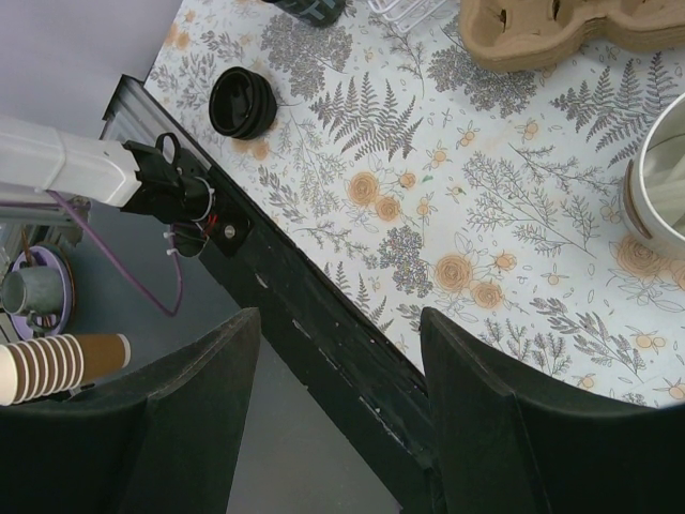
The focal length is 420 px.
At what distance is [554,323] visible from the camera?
1.322 feet

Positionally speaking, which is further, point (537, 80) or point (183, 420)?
point (537, 80)

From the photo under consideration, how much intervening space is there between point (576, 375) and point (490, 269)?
0.416 ft

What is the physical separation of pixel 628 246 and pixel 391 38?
0.34m

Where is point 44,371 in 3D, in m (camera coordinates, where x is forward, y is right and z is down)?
(0.613, -0.440, 0.161)

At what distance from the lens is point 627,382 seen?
373mm

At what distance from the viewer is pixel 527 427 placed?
0.06 meters

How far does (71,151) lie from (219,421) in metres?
0.44

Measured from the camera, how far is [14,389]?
1.931ft

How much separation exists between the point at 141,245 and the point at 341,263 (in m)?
0.41

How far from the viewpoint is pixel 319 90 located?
0.54 meters

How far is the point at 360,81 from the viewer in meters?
0.51

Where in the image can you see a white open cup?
[655,205]

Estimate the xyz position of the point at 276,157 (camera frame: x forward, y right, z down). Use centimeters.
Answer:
(57.5, -9.0, -14.2)

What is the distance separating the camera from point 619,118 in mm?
376

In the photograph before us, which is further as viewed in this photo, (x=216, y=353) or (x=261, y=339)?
(x=261, y=339)

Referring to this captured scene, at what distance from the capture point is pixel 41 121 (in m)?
0.70

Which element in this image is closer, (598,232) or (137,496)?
(137,496)
